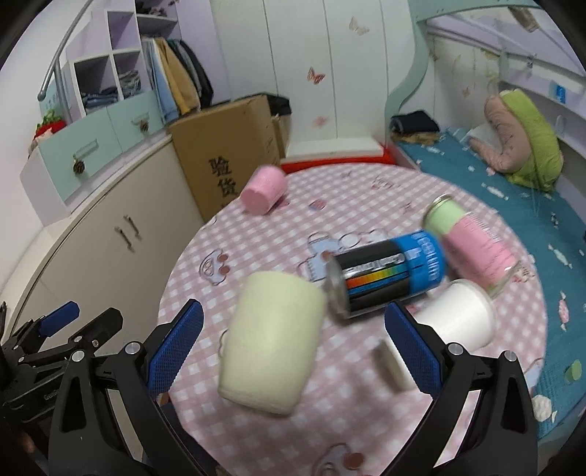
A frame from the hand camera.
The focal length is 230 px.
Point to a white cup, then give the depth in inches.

(455, 318), 5.2 inches

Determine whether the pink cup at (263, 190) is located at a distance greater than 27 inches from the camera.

No.

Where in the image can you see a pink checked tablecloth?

(256, 238)

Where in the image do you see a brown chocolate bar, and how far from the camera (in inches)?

Not in view.

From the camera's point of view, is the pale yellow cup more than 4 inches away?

Yes.

